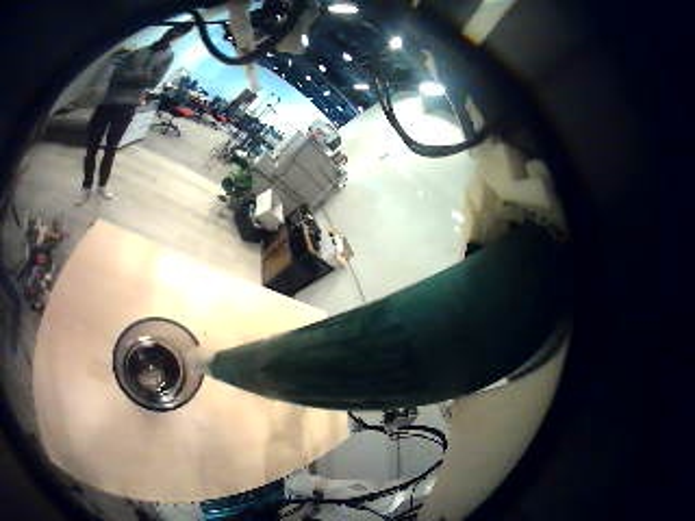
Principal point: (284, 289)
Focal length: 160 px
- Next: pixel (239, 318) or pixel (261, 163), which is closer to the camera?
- Pixel (239, 318)
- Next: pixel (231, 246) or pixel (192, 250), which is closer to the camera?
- Pixel (192, 250)
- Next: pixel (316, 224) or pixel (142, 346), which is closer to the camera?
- Pixel (142, 346)
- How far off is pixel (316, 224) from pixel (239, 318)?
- ~1.66 m
